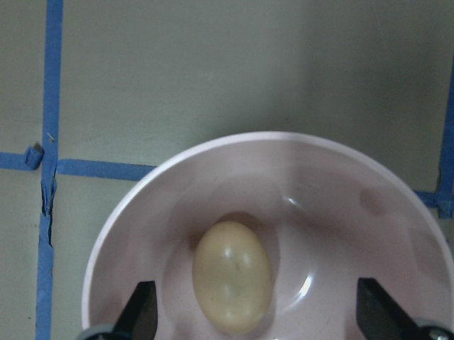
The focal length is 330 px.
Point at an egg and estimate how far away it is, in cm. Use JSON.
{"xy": [232, 274], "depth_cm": 16.1}
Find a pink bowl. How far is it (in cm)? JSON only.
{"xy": [335, 219], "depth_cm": 17.4}
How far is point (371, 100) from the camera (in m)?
0.189
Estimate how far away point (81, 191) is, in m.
0.199
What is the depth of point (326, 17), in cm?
18.6
